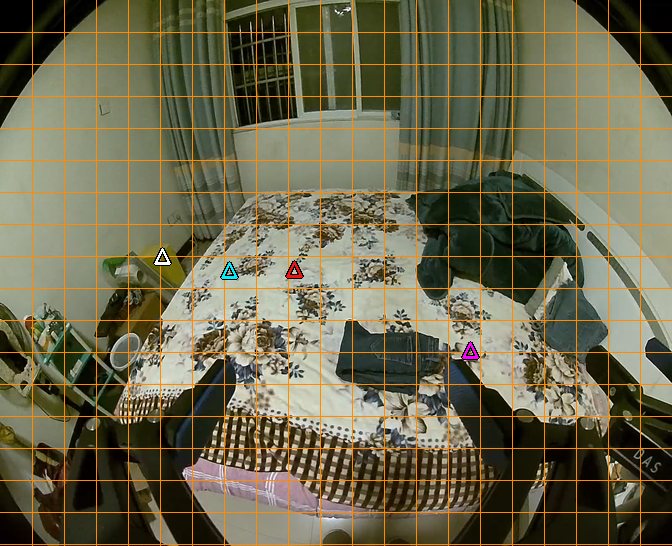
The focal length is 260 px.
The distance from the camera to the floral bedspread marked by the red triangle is 4 feet.
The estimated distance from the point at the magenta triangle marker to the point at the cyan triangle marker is 4 feet.
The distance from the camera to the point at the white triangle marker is 6 feet.
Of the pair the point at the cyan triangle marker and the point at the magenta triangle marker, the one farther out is the point at the cyan triangle marker.
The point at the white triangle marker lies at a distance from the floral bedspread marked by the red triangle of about 5 feet.
